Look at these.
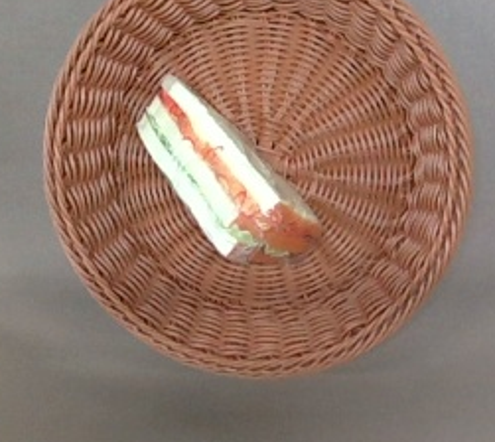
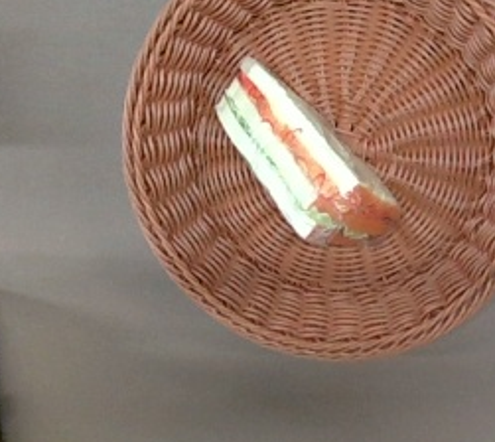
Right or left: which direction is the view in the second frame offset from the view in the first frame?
Left

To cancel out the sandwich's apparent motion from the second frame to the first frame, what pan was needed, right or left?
Left

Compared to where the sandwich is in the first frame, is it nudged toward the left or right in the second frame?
Right

